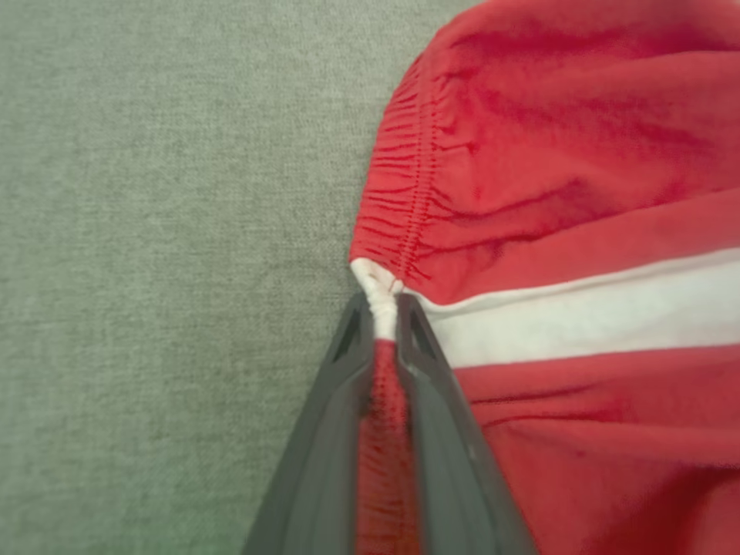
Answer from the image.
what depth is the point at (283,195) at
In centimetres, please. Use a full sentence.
Looking through the camera, the point at (283,195) is about 10.7 centimetres away.
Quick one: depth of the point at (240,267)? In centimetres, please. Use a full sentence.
The point at (240,267) lies at roughly 9.8 centimetres from the camera.
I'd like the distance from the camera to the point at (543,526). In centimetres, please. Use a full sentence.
The distance between the lens and the point at (543,526) is 8.1 centimetres.
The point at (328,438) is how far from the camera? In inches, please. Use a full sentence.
The point at (328,438) has a depth from the camera of 2.5 inches.
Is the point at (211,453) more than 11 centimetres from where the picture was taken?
No.
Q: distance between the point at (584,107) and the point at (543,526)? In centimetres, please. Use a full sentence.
The point at (584,107) and the point at (543,526) are 12.0 centimetres apart.
